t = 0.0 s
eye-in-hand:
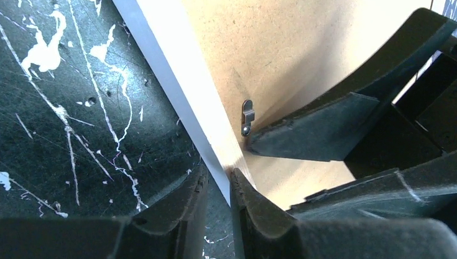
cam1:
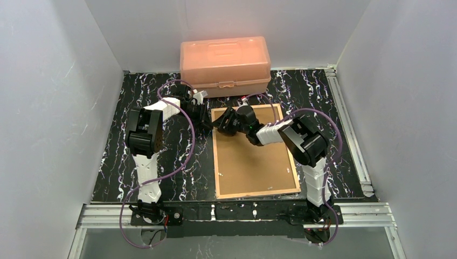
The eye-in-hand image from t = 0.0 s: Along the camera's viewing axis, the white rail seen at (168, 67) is 10.6 cm out.
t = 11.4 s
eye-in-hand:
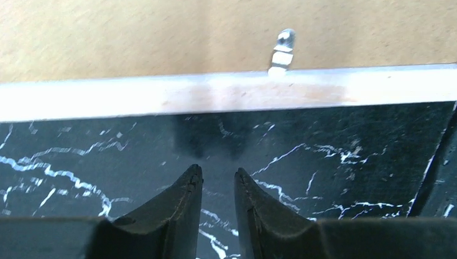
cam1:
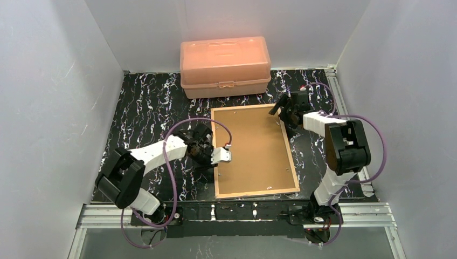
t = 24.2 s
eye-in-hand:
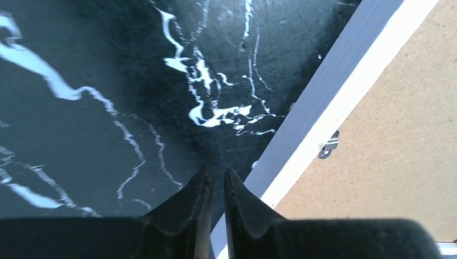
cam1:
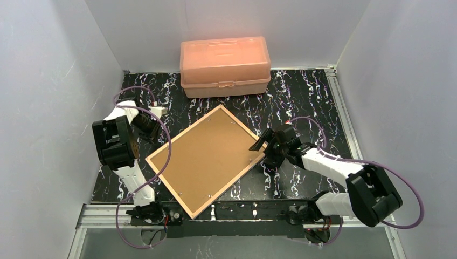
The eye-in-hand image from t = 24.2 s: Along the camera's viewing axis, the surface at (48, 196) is 14.0 cm out.
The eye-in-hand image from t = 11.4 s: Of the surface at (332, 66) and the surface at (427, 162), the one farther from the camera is the surface at (427, 162).
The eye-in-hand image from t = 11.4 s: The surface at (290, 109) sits 14.7 cm from the camera.
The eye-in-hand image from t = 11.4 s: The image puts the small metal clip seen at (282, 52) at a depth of 12.3 cm.
